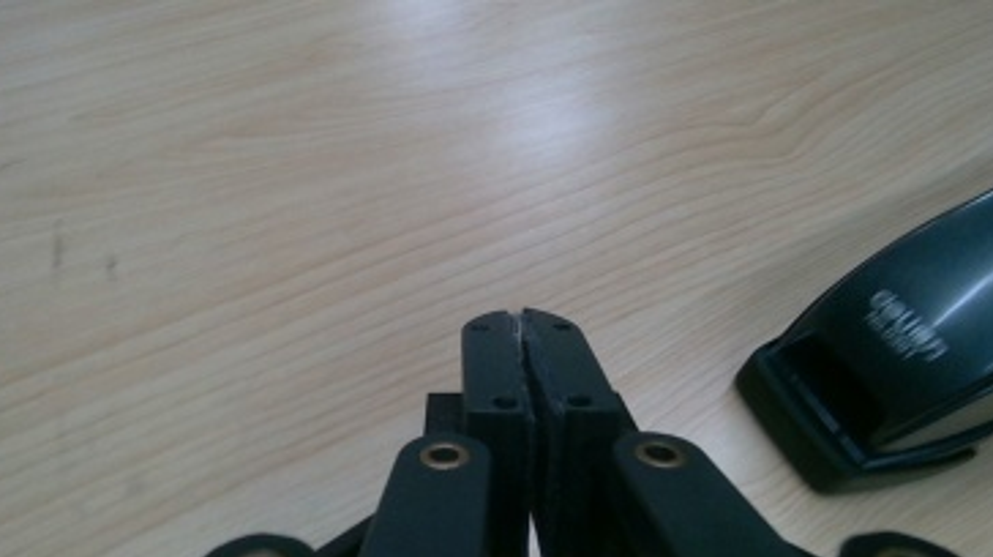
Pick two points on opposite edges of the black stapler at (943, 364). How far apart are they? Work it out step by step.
Real size ≈ 6.0 cm
Edge pixels: (868, 259), (992, 433)
Apparent size = √((992 - 868)² + (433 - 259)²) = 214 px
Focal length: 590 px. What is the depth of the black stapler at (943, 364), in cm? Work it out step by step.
Distance from the camera = focal length · real size / apparent size = 590 · 6.0 / 214 = 16.5 cm
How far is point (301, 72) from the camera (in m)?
0.32
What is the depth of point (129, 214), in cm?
25.6
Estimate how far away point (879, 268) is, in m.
0.16
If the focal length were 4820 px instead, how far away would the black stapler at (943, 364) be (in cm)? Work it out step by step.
Distance from the camera = focal length · real size / apparent size = 4820 · 6.0 / 214 = 135.1 cm
